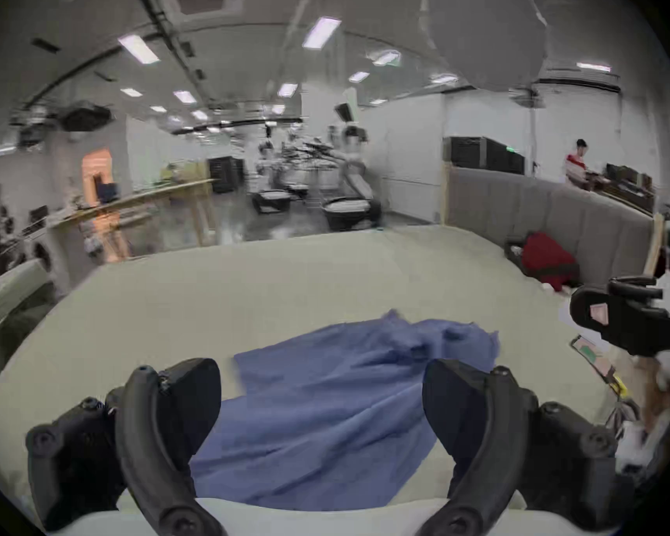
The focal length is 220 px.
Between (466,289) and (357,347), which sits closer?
(357,347)

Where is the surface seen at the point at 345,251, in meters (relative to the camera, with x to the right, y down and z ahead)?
(0.042, -0.063, 0.857)

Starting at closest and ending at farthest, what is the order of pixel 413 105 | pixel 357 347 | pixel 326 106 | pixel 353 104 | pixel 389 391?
pixel 389 391 → pixel 357 347 → pixel 413 105 → pixel 353 104 → pixel 326 106

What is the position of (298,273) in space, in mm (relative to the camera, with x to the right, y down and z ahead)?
(-113, 16, 691)

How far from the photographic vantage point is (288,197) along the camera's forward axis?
3.602 metres

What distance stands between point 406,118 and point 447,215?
2.229 m

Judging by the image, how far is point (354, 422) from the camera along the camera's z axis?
0.244 m

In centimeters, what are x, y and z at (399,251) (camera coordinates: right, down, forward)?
(25.5, -6.4, 85.7)

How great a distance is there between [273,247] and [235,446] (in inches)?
30.81

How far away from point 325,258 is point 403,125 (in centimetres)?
287.4

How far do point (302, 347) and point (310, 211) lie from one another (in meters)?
3.546

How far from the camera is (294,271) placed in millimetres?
709

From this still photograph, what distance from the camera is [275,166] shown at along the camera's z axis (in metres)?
3.373

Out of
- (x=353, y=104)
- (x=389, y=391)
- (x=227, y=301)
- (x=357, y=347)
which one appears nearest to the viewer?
(x=389, y=391)

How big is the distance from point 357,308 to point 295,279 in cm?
22.2

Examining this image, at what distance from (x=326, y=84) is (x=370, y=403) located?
663.6 centimetres

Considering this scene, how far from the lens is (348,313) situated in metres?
0.506

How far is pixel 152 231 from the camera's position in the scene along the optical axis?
2306 mm

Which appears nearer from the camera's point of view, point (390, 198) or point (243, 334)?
point (243, 334)

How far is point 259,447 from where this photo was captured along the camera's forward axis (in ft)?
0.714

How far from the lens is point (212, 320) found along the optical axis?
463mm

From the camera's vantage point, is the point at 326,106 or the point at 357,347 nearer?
the point at 357,347

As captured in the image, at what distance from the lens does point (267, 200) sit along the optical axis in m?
3.450
